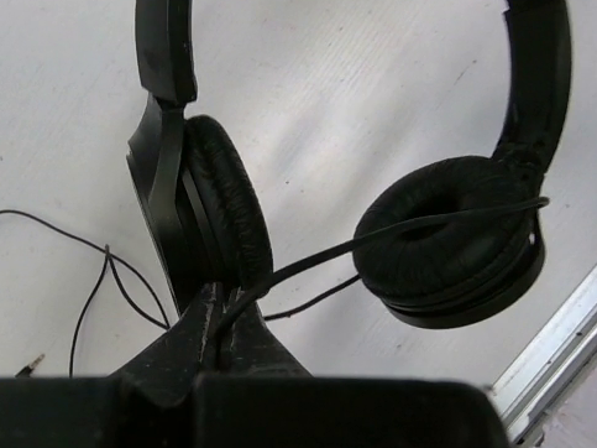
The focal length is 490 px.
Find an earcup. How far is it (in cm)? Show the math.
Position in the image: (235, 217)
Edges: (204, 209), (253, 190)
Size in the image = √((253 − 204)² + (209 − 190)²) = 53 px
Real size ≈ 1.7 cm
Distance = focal length × real size ÷ size in the image = 490 × 1.7 ÷ 53 = 15.7 cm
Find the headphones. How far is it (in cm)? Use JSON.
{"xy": [451, 275], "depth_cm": 17.2}
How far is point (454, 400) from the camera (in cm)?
3.4
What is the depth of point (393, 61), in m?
0.355
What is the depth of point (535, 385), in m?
0.346
